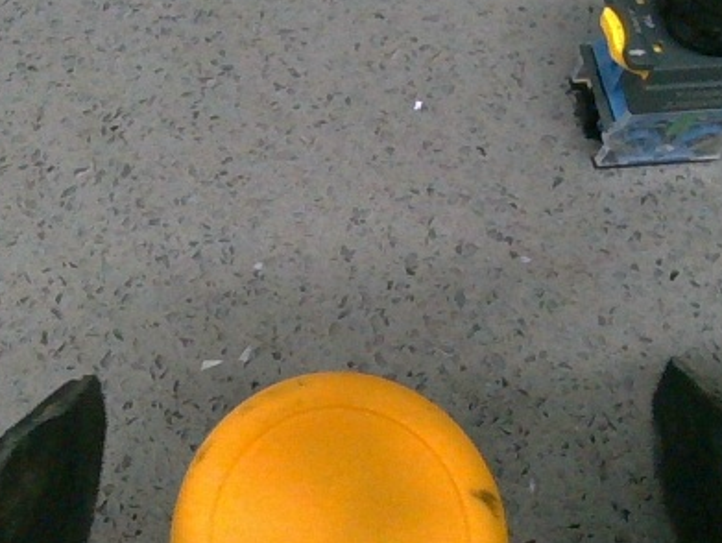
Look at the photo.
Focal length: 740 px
(1) depth from camera for pixel (649,250)
Use a full sentence.
Solution: The camera's distance to pixel (649,250) comes out to 7.3 inches.
(2) What's the camera's distance to the yellow button at pixel (340,529)? Use a full sentence.
Solution: In camera coordinates, the yellow button at pixel (340,529) has a depth of 3.2 inches.
(3) The yellow button at pixel (340,529) is how far from pixel (447,307)? Use a full sentence.
Solution: The 3D distance between pixel (447,307) and the yellow button at pixel (340,529) comes to 3.9 inches.
